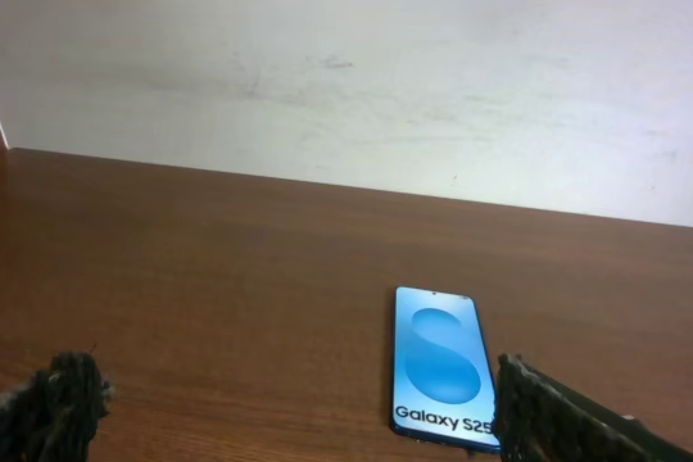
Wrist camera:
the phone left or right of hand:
Right.
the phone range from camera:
31.1 centimetres.
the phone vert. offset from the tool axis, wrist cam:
16.4 centimetres down.
